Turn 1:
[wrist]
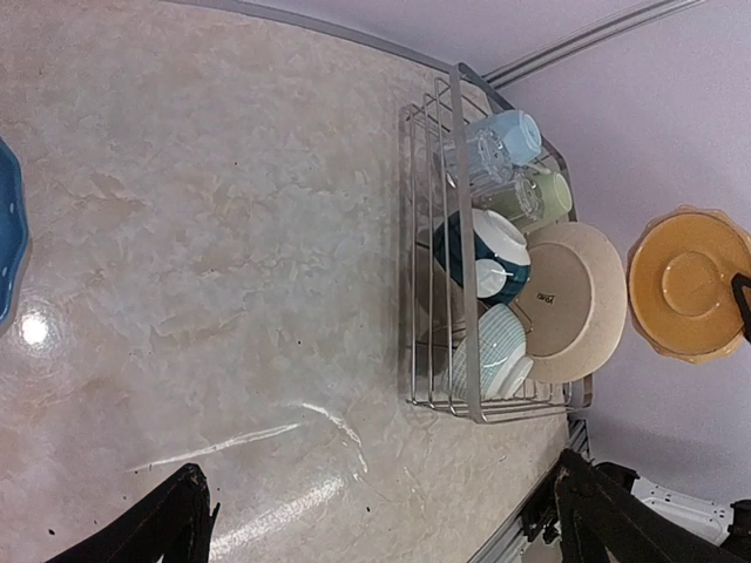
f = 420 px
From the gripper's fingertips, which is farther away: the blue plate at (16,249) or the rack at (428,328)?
The rack.

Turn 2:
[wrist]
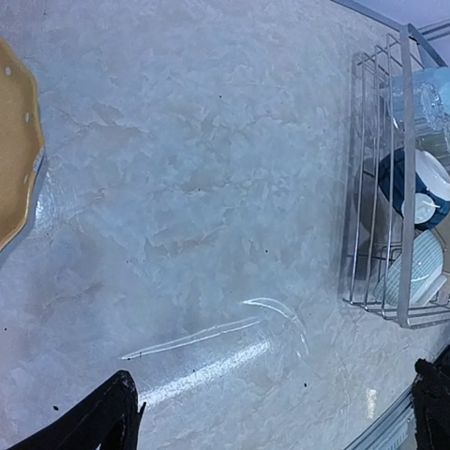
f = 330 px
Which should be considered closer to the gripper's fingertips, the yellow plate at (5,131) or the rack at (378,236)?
The yellow plate.

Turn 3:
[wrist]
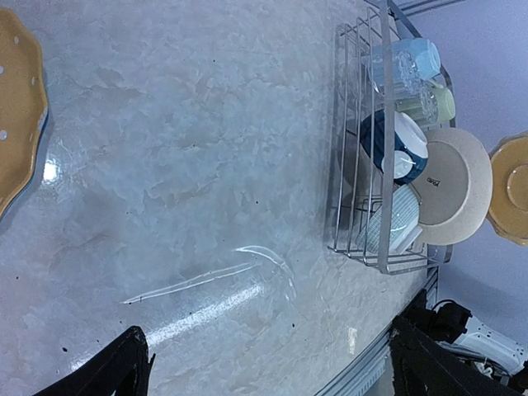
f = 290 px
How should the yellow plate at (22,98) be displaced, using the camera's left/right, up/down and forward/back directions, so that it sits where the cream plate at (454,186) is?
Right: 0.454 m / down: 0.052 m / forward: 0.223 m.

